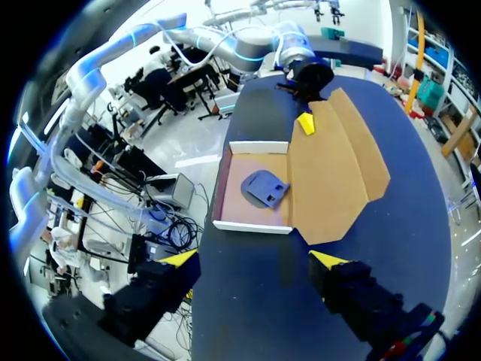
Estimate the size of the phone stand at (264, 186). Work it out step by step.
Real size ~ 8.0 cm
Opposite edges: (252, 204), (273, 174)
Size in the image = sqrt((273 - 252)**2 + (204 - 174)**2) = 37 px
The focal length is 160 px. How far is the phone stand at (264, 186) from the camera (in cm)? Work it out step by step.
Depth = focal length * real size / size in the image = 160 * 8.0 / 37 = 34.6 cm
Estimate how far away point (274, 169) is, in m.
0.362
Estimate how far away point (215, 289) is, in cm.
27.8
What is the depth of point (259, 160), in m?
0.384
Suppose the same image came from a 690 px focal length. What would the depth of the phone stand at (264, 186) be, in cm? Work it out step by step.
Depth = focal length * real size / size in the image = 690 * 8.0 / 37 = 149.2 cm
